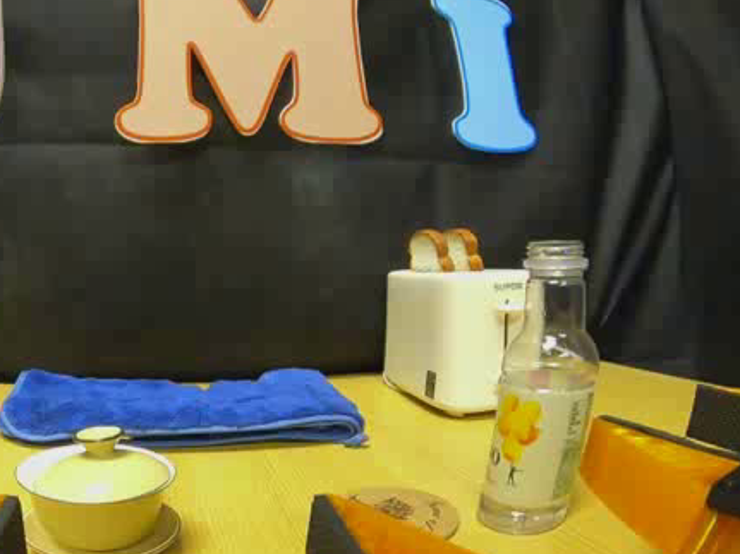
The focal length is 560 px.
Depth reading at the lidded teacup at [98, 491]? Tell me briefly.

Around 22 centimetres.

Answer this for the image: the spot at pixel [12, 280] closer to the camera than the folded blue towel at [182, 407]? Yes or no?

no

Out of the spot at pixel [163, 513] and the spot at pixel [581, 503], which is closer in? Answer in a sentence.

The spot at pixel [163, 513] is in front.

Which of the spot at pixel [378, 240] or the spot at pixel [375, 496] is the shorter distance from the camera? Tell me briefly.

Looks like the spot at pixel [375, 496].

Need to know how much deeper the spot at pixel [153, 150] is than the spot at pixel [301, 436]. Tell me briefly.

About 14 centimetres further away.

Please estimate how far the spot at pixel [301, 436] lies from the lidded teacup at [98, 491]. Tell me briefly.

roughly 24 centimetres

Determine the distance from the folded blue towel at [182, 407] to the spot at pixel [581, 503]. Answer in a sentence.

My estimate is 34 centimetres.

